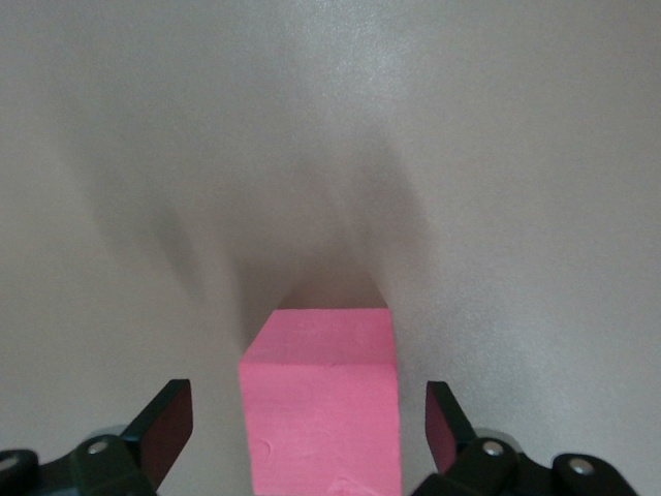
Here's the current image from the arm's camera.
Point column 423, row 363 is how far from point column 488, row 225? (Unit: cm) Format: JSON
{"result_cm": 7.6}
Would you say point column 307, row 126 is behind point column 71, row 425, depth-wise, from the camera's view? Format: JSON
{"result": false}
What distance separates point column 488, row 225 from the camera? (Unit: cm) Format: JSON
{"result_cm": 18.8}
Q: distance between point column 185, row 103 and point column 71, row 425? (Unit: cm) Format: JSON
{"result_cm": 19.9}
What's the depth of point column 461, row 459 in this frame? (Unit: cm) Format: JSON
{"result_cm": 10.0}
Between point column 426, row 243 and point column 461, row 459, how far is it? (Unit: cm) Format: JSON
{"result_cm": 10.9}
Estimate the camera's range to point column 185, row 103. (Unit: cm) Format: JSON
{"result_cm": 19.1}
